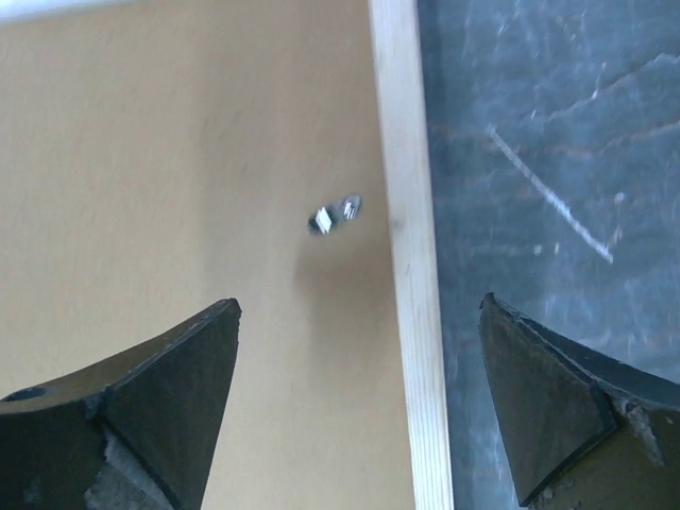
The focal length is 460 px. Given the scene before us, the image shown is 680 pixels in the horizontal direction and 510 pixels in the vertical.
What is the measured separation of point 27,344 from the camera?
0.214 metres

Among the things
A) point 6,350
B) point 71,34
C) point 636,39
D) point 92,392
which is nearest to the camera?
point 92,392

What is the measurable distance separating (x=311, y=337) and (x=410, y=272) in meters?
0.050

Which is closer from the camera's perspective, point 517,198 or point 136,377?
point 136,377

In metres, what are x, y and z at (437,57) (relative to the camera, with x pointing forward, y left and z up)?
(0.171, -0.037, 0.074)

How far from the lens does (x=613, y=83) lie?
161mm

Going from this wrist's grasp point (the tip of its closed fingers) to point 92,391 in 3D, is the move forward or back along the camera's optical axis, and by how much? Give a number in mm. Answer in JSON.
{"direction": "back", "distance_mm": 72}

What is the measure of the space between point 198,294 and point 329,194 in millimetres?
70

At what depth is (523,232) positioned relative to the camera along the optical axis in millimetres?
175

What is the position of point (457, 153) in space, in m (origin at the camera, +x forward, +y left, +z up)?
(0.175, -0.045, 0.039)

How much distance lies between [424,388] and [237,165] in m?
0.113

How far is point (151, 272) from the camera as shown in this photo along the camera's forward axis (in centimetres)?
19.6

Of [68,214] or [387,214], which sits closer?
[387,214]

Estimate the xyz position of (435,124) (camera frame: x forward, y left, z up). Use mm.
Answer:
(175, -37, 50)

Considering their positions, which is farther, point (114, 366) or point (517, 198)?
point (517, 198)

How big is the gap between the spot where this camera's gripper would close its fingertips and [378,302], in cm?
3.2

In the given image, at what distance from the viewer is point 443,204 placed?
0.179 metres

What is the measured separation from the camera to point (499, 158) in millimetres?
172

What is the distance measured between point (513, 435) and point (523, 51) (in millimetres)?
133

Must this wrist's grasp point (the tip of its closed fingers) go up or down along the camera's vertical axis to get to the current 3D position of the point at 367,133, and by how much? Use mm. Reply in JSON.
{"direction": "up", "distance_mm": 63}

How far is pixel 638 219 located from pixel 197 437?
166 millimetres

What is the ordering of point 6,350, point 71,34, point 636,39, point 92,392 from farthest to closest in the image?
1. point 6,350
2. point 71,34
3. point 636,39
4. point 92,392

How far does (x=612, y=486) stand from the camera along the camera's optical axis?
0.068 meters

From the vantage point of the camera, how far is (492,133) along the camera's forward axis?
6.75 inches

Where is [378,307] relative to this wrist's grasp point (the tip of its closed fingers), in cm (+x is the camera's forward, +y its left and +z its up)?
(3.1, -0.9, -0.3)

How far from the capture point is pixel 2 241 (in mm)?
207

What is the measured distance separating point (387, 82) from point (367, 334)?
0.311 ft
